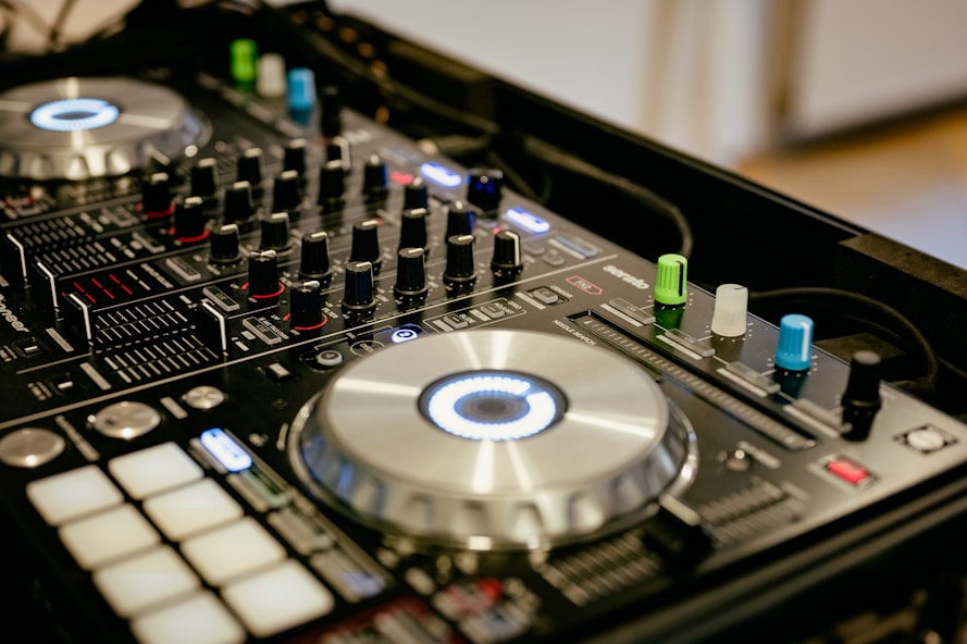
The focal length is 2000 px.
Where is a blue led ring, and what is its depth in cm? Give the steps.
Pixel: (74, 114)
Edges: (31, 118), (120, 111)
Apparent size = √((120 − 31)² + (118 − 111)²) = 89 px
Physical size ≈ 4.7 cm
Depth = focal length × physical size / apparent size = 2000 × 4.7 / 89 = 105.6 cm
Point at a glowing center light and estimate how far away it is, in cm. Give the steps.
Pixel: (492, 406)
Edges: (420, 405), (561, 407)
Apparent size = √((561 − 420)² + (407 − 405)²) = 141 px
Physical size ≈ 5.1 cm
Depth = focal length × physical size / apparent size = 2000 × 5.1 / 141 = 72.3 cm
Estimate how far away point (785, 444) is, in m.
0.723
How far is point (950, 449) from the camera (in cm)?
71.7
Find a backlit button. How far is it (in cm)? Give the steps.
Pixel: (188, 632)
Edges: (136, 639), (240, 626)
Apparent size = √((240 − 136)² + (639 − 626)²) = 105 px
Physical size ≈ 3.4 cm
Depth = focal length × physical size / apparent size = 2000 × 3.4 / 105 = 64.8 cm
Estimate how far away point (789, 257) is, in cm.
93.3
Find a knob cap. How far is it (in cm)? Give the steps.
Pixel: (862, 395)
Edges: (855, 440), (868, 350)
Apparent size = √((868 − 855)² + (440 − 350)²) = 91 px
Physical size ≈ 3.3 cm
Depth = focal length × physical size / apparent size = 2000 × 3.3 / 91 = 72.5 cm
